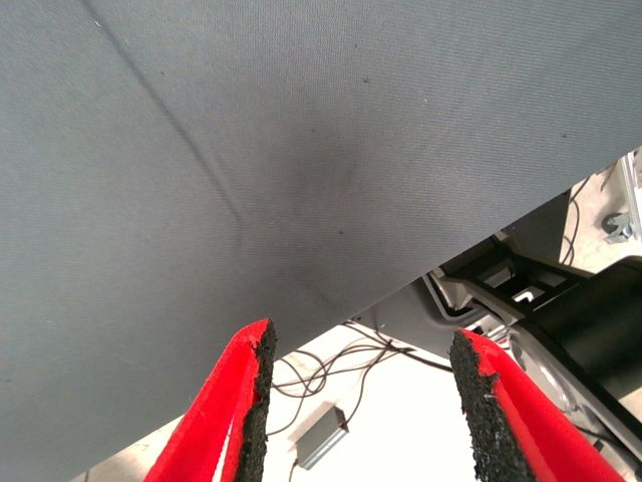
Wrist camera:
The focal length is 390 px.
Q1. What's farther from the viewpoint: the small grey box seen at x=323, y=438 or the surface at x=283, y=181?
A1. The small grey box seen at x=323, y=438 is the farther one.

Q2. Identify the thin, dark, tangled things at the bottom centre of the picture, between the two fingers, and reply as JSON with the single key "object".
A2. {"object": "cables"}

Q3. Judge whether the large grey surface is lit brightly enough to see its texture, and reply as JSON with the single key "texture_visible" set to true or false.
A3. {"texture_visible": true}

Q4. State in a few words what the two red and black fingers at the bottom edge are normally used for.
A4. gripping and picking up objects

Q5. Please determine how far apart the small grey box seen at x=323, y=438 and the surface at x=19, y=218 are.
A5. They're about 128.8 centimeters apart.

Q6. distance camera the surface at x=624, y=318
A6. I'd say 40.2 centimeters.

